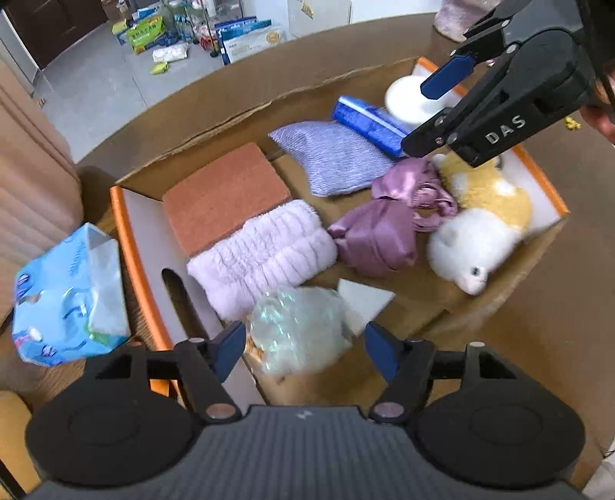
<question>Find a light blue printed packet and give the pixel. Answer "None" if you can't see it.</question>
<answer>(65,292)</answer>
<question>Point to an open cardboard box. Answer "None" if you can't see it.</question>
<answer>(217,131)</answer>
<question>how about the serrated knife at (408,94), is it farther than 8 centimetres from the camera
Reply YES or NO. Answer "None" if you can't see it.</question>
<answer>None</answer>
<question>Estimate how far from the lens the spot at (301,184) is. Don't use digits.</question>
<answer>twenty-six centimetres</answer>
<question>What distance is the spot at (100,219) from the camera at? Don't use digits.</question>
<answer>twenty-six centimetres</answer>
